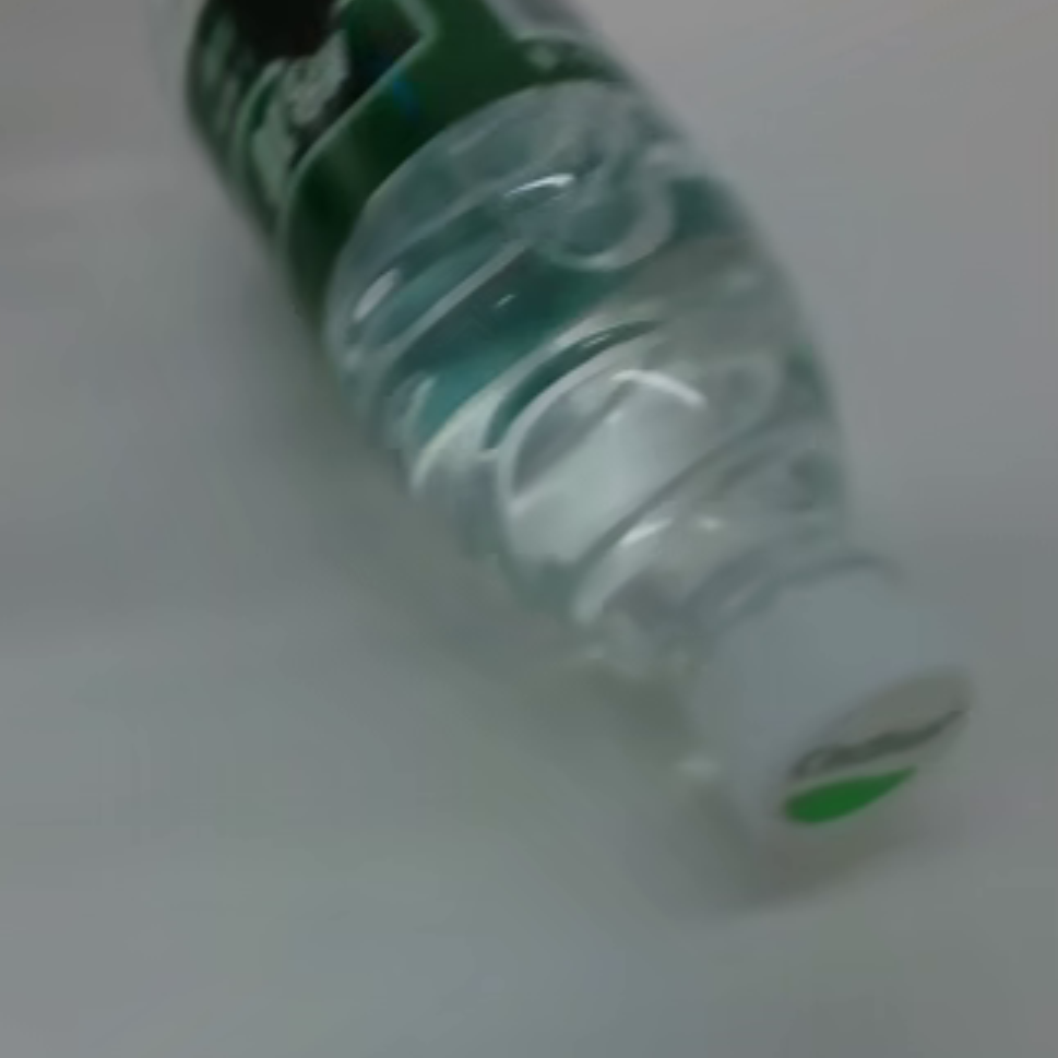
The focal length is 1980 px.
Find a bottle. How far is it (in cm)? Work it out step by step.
Position in the image: (551, 309)
Edge pixels: (386, 448), (746, 221)
Apparent size = √((746 − 386)² + (448 − 221)²) = 426 px
Actual size ≈ 5.5 cm
Depth = focal length × actual size / apparent size = 1980 × 5.5 / 426 = 25.6 cm
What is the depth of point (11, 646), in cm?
28.3
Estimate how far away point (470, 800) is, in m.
0.269
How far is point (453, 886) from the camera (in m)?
0.262
